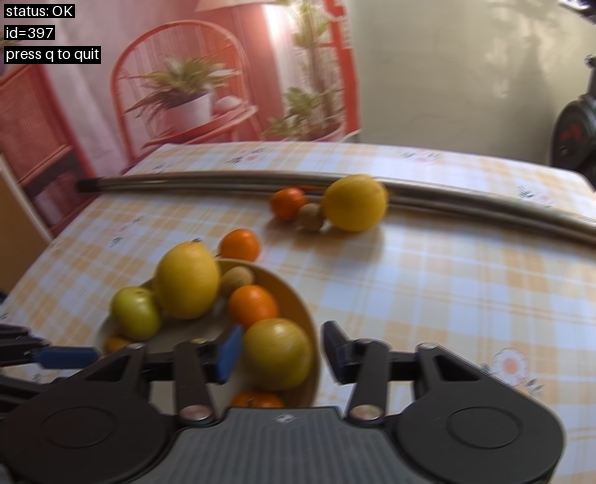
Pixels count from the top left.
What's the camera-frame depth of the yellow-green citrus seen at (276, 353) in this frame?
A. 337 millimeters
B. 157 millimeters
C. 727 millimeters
B.
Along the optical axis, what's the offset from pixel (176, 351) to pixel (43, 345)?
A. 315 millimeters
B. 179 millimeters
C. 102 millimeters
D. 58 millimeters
D.
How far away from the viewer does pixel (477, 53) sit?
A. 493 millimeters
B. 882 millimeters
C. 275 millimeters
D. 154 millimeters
B.
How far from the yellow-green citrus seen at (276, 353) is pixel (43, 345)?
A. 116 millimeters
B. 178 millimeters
B.
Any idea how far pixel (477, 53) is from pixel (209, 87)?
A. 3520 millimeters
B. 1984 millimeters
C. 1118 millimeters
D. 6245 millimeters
C.
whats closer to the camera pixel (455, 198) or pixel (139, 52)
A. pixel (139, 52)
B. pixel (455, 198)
B.
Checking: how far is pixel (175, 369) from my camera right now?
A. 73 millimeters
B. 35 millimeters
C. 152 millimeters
A.
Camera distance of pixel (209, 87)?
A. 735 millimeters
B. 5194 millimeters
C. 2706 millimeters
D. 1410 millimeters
A.
